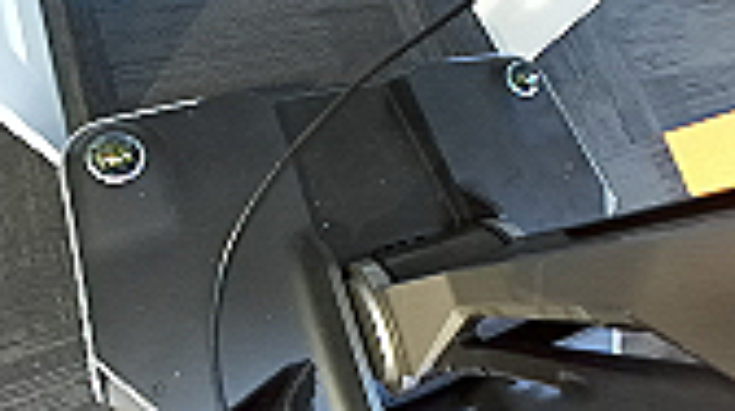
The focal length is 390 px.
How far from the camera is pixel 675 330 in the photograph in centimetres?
13.1

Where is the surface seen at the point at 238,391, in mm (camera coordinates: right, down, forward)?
(-116, 164, 365)

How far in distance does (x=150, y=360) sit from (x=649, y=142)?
1175 millimetres

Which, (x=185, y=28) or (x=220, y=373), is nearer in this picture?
(x=220, y=373)

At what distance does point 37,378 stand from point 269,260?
453 mm

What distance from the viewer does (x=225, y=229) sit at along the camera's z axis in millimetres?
413

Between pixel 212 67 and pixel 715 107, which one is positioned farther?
pixel 715 107

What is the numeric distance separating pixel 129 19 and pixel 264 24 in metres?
0.245

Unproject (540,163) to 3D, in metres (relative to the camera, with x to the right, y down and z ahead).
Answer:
(0.250, -0.074, 0.549)

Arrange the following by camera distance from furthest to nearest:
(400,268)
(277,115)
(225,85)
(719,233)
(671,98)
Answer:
1. (671,98)
2. (225,85)
3. (277,115)
4. (400,268)
5. (719,233)

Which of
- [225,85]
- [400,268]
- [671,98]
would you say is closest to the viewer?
[400,268]

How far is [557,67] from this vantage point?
966mm

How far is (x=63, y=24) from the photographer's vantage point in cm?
67.8

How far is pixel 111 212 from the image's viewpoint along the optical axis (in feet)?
1.278

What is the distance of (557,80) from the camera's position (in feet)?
3.140

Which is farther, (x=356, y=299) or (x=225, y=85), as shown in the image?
(x=225, y=85)

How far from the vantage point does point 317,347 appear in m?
0.394

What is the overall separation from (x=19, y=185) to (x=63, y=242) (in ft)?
0.375

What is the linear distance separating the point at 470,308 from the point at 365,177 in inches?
11.77

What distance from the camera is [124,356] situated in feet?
1.158

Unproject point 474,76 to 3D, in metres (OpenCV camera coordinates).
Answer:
(0.165, -0.206, 0.575)

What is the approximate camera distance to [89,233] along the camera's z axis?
378 millimetres

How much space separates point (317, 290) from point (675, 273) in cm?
32.7
